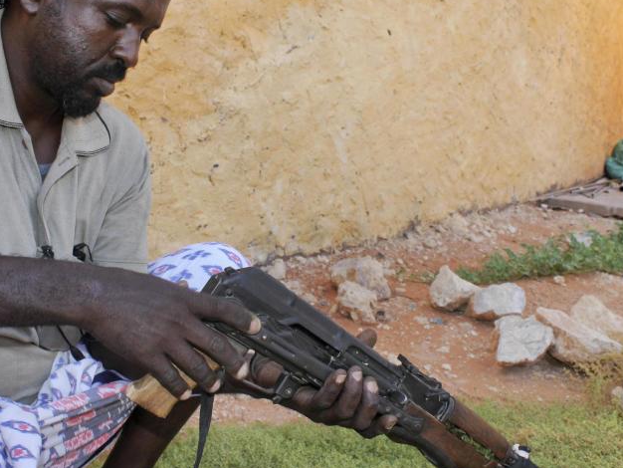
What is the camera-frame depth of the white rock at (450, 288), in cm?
427.3
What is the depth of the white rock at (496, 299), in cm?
408.6
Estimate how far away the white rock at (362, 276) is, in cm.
436.3
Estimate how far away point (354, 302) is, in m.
4.05
